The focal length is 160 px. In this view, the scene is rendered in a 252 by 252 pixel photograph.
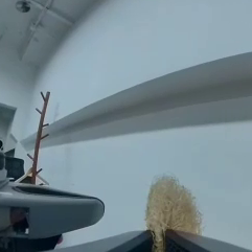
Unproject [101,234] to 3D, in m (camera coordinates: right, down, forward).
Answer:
(-0.161, 0.607, 0.778)

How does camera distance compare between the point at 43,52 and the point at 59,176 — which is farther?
the point at 43,52

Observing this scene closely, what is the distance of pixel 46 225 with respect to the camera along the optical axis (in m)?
0.103

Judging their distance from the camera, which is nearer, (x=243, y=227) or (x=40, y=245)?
(x=40, y=245)

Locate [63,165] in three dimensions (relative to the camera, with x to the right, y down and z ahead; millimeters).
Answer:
(-567, 337, 1371)

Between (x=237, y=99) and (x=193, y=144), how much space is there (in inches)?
9.08

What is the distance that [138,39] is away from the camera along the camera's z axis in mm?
776

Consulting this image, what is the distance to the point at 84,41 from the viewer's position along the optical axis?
1444 millimetres

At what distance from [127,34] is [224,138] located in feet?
2.539

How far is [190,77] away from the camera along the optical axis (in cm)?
53.7

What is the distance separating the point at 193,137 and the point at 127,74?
41.6cm

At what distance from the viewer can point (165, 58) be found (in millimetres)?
585

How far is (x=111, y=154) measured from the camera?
89.7 centimetres

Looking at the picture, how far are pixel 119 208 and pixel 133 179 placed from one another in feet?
0.576

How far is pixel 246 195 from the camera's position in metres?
0.356

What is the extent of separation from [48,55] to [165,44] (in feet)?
9.182

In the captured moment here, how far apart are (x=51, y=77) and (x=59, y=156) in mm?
1025

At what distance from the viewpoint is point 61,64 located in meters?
1.798

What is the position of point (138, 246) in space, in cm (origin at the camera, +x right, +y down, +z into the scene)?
(0.5, 7.0, 7.6)

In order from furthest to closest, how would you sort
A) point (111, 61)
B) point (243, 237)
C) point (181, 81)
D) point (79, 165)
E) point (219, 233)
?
point (79, 165) > point (111, 61) > point (181, 81) > point (219, 233) > point (243, 237)

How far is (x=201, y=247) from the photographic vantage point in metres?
0.064

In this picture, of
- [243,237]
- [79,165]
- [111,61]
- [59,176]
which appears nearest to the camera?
[243,237]

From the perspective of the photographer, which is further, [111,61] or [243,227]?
[111,61]
